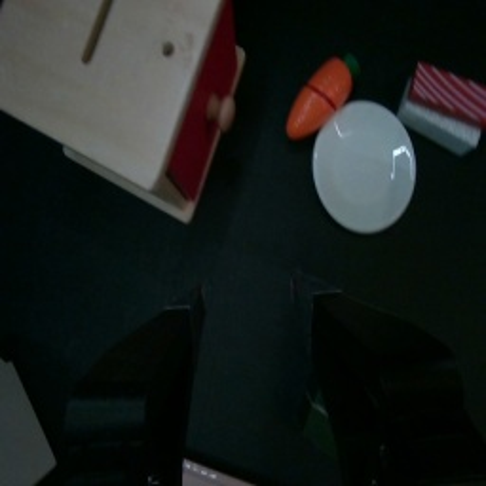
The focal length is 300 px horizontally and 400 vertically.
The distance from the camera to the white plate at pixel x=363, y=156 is 323 mm.
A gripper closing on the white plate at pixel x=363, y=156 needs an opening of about 108 mm.
